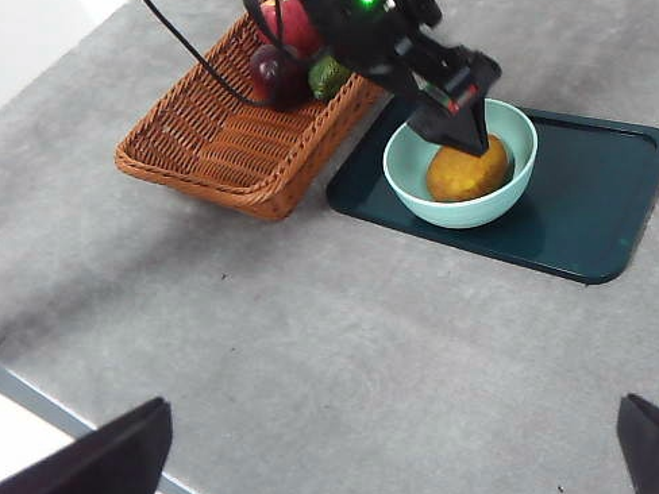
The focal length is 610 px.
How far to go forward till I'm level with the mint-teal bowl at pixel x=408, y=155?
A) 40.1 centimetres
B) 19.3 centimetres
A
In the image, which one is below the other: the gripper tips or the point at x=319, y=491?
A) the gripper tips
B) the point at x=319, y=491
B
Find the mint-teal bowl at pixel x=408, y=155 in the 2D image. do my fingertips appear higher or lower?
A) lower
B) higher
A
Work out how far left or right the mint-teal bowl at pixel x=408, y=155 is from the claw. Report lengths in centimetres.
Right by 1.2 centimetres.
